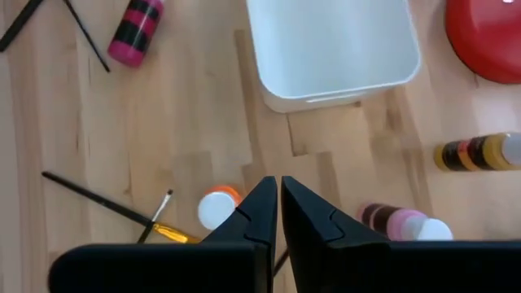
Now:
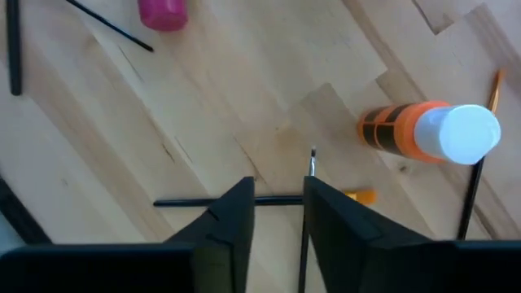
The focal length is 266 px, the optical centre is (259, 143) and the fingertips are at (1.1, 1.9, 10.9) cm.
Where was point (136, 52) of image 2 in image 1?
[97, 67]
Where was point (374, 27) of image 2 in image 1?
[256, 132]
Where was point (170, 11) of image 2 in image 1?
[128, 56]
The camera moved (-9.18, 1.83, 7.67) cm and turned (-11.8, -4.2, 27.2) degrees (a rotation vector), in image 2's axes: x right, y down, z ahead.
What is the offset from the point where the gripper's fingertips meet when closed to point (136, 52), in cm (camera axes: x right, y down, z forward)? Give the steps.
Same point in image 1: (97, 67)
Lens distortion: small
Without the rotation = (97, 67) rotated by (11.8, 4.2, -27.2) degrees = (86, 92)
Shift in x = 86 - 136 = -50 px
Pixels from centre = 86 - 259 = -173 px
Depth = (focal length * move right - pixels from centre * move ahead) / shift = (266 * (-9.18) - (-173) * 7.67) / (-50) = (-2441.88 - (-1326.91)) / (-50) = -1114.97 / (-50) = 22.3 cm
Right of the camera = (x - centre x) * depth / focal length = (136 - 259) * 22.3 / 266 = -10.3 cm
Down from the camera = (y - centre y) * depth / focal length = (52 - 143) * 22.3 / 266 = -7.6 cm
Offset = (right, down, depth) - fingertips = (-10.3, -7.6, 22.3) - (1.1, 1.9, 10.9) = (-11.4, -9.5, 11.4) cm
Between the fingers? no
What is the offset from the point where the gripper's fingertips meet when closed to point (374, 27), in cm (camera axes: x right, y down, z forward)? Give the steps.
Same point in image 1: (256, 132)
Lens distortion: small
Without the rotation = (256, 132) rotated by (11.8, 4.2, -27.2) degrees = (257, 76)
Shift in x = 257 - 374 = -117 px
Pixels from centre = 257 - 259 = -2 px
Depth = (focal length * move right - pixels from centre * move ahead) / shift = (266 * (-9.18) - (-2) * 7.67) / (-117) = (-2441.88 - (-15.34)) / (-117) = -2426.54 / (-117) = 20.7 cm
Right of the camera: about 9.0 cm
Down from the camera: about -9.2 cm
Offset = (right, down, depth) - fingertips = (9.0, -9.2, 20.7) - (1.1, 1.9, 10.9) = (7.9, -11.1, 9.8) cm
Between the fingers? no
